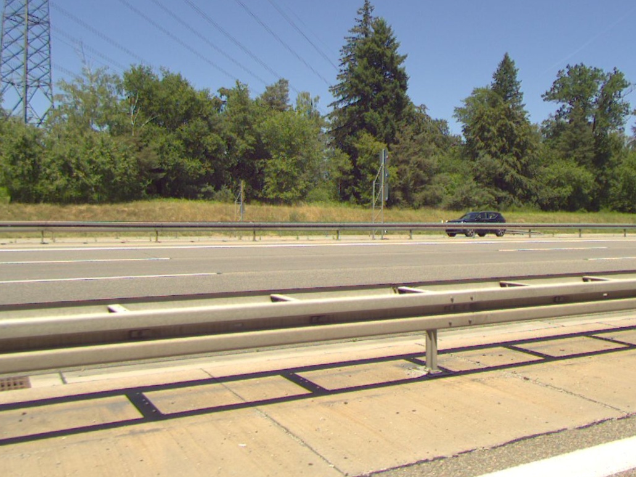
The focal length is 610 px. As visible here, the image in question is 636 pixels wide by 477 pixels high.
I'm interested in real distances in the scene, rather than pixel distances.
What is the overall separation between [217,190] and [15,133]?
2282 cm

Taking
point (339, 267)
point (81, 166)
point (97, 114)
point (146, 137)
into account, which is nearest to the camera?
point (339, 267)

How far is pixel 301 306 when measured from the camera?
4.47 metres

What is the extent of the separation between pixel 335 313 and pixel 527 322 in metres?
3.96

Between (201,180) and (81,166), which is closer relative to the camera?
(81,166)

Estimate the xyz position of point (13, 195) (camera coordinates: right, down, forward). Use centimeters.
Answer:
(-2622, -355, 5185)

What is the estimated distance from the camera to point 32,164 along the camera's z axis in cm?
5233

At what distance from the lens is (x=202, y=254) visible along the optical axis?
1611cm

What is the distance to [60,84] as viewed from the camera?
62.5 m

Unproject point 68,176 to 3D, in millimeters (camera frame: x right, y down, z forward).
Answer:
(-21985, -5252, 52862)

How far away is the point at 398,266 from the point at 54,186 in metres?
46.1

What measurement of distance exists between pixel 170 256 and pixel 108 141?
143 feet

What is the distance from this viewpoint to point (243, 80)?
69.5 meters

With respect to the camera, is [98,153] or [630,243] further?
[98,153]

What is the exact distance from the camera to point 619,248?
808 inches

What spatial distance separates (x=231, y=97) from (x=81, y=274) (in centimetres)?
5987

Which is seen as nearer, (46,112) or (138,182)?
(46,112)

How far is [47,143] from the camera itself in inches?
2091

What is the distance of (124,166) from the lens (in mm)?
55740

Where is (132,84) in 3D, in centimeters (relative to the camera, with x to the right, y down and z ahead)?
(-2067, -1653, 6666)

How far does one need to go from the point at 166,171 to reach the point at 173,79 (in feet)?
32.6

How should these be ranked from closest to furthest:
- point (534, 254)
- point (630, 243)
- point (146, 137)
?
point (534, 254)
point (630, 243)
point (146, 137)

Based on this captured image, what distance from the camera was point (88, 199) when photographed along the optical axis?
53472mm
